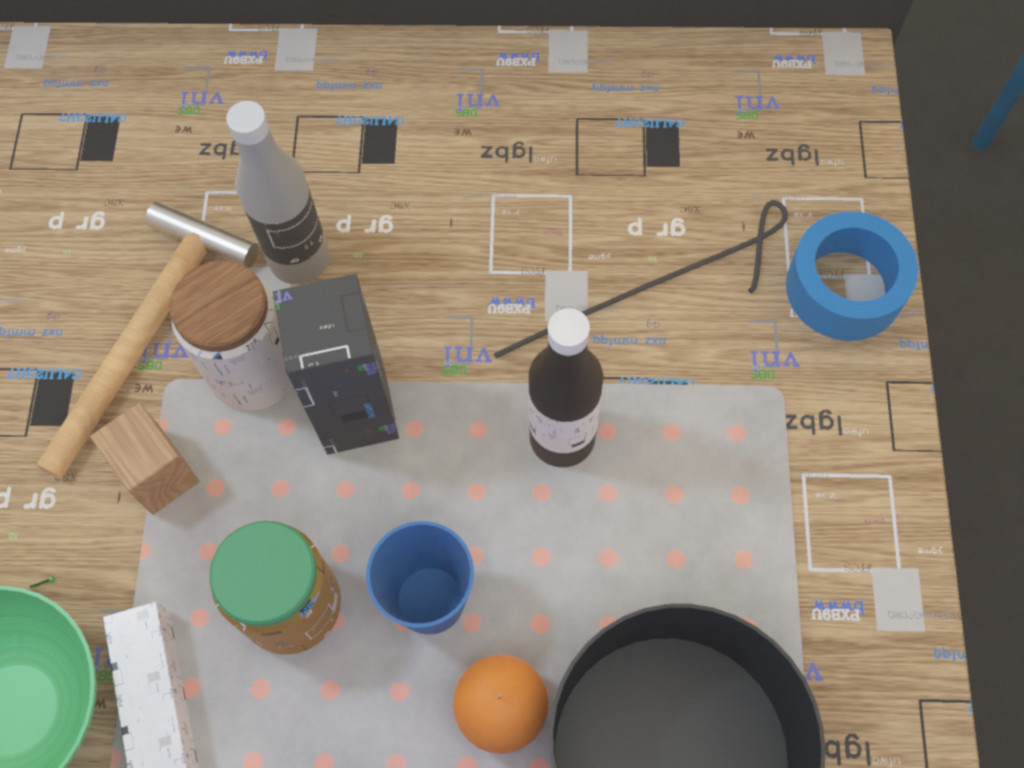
In camera coordinates, the box seen at x=336, y=363 has a depth of 0.907m.
The hammer seen at x=143, y=324 lies at roughly 1.107m from the camera.
The photo places the spot at pixel x=670, y=218 at a depth of 1.167m.
